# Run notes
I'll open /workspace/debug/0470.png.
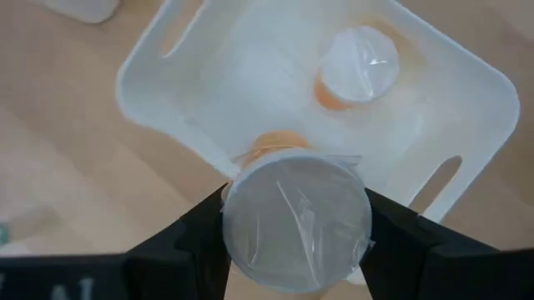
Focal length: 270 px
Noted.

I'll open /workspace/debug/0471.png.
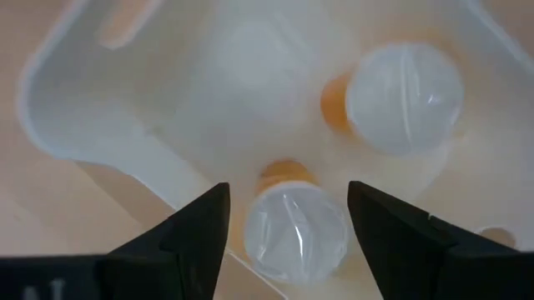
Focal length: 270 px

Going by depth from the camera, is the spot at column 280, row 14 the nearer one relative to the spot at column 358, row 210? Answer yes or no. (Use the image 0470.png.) no
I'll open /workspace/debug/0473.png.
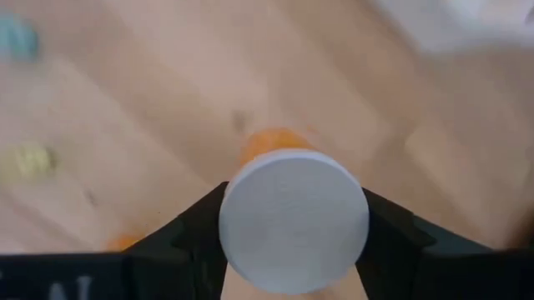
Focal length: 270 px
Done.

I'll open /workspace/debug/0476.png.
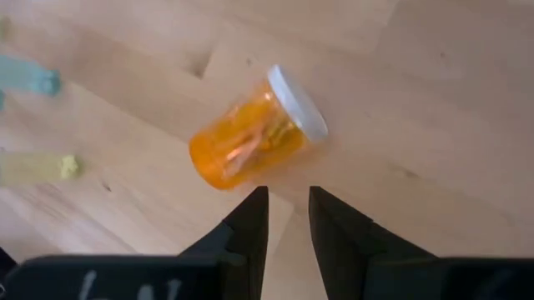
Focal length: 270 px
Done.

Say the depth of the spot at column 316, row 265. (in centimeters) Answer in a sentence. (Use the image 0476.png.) It's 16.2 centimeters away.
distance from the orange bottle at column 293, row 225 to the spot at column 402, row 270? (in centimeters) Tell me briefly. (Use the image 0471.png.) About 4.7 centimeters.
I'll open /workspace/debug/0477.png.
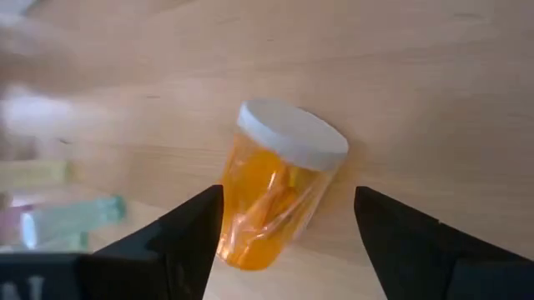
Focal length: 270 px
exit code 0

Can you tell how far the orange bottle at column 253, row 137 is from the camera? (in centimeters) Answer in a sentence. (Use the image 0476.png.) The camera is 12.7 centimeters from the orange bottle at column 253, row 137.
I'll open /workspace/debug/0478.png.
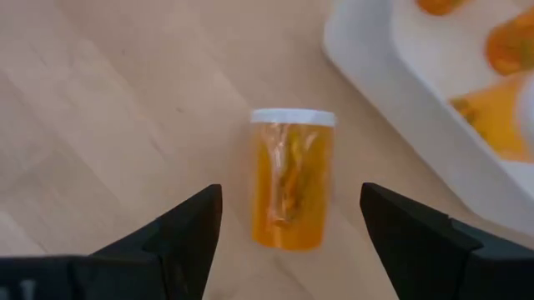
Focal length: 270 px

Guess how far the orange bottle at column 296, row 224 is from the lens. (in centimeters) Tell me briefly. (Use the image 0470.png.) Approximately 8.1 centimeters.
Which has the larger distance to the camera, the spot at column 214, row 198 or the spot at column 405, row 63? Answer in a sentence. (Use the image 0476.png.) The spot at column 214, row 198 is deeper.
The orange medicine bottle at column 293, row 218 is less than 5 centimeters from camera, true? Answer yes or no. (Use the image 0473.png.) no
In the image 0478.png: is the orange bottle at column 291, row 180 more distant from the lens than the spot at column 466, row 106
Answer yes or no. no
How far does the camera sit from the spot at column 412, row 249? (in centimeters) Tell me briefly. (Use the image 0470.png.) Depth: 6.2 centimeters.
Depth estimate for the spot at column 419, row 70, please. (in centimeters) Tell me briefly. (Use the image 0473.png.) 24.2 centimeters.
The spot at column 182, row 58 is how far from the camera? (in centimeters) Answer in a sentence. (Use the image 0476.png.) The spot at column 182, row 58 sits about 19.3 centimeters away.
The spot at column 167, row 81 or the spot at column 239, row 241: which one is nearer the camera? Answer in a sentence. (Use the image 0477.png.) It's the spot at column 239, row 241.
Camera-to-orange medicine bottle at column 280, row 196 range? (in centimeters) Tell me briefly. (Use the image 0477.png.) Approximately 11.1 centimeters.
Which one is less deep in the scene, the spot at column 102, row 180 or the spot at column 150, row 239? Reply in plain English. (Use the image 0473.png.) The spot at column 150, row 239, by the look of it.
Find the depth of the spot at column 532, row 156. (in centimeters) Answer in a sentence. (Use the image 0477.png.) I'd estimate 9.2 centimeters.
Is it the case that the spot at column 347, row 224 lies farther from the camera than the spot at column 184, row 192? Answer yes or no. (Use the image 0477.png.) no
